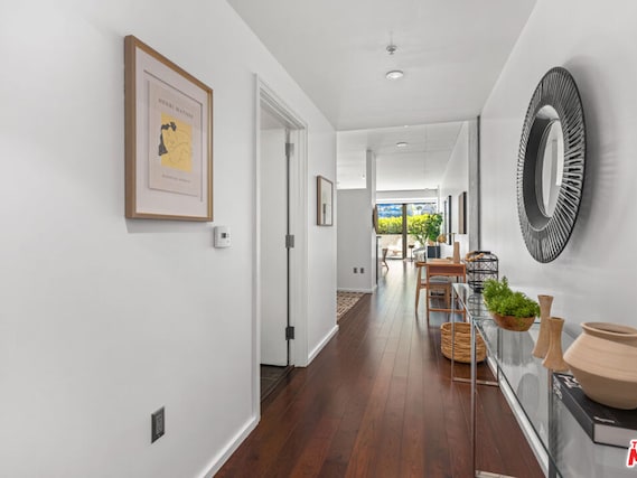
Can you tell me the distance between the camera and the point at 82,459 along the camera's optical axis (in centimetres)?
113

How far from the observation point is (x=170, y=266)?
1.52 meters

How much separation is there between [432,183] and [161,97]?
34.5 ft

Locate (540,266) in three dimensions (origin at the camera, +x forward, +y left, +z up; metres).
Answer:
(1.97, -1.19, -0.15)

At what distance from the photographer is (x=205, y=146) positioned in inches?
67.1

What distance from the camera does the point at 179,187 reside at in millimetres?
1522

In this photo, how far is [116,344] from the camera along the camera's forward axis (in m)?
1.26

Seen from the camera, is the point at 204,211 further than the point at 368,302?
No

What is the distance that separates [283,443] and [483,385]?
161 cm

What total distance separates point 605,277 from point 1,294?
1.80 meters

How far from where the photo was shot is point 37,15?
3.25ft

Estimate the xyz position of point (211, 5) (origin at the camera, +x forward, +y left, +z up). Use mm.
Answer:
(1801, 519, 1130)

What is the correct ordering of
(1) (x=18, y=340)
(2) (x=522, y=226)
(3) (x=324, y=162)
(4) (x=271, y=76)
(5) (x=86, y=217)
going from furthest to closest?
(3) (x=324, y=162) > (4) (x=271, y=76) > (2) (x=522, y=226) > (5) (x=86, y=217) > (1) (x=18, y=340)

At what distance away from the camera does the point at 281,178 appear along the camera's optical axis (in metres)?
3.21

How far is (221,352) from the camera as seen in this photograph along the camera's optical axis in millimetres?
1904

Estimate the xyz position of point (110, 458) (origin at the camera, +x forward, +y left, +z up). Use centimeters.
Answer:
(124, 69, -72)

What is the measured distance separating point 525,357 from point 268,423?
1570 millimetres

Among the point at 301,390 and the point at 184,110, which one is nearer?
the point at 184,110

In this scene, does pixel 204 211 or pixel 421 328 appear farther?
pixel 421 328

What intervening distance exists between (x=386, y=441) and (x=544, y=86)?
198 cm

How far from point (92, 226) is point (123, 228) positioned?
0.13 m

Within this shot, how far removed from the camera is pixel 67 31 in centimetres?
108

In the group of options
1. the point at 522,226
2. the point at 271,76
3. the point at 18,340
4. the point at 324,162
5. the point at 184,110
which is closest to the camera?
the point at 18,340
